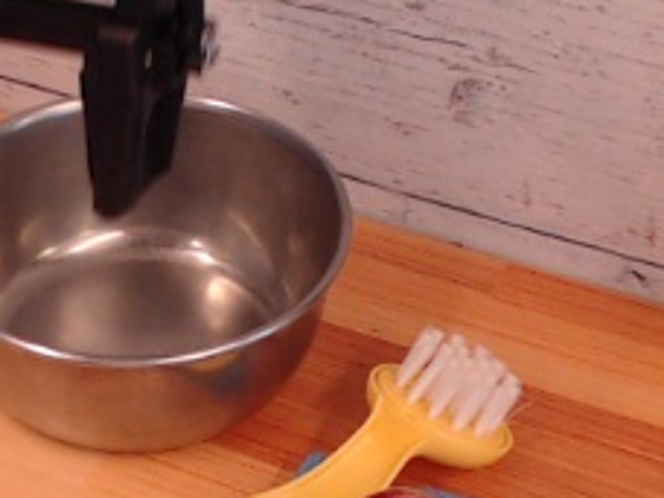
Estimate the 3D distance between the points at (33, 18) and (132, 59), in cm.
3.2
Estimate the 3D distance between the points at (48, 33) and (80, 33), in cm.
0.9
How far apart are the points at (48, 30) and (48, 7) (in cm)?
0.5
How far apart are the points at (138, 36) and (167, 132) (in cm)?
4.4
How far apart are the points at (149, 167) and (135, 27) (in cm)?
5.0
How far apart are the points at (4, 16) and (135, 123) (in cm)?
4.2
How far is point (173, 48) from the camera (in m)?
0.405
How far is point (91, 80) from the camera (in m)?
0.409
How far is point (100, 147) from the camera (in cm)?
42.1
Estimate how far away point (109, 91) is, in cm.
40.9
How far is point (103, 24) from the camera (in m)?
0.402
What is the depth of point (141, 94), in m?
0.407
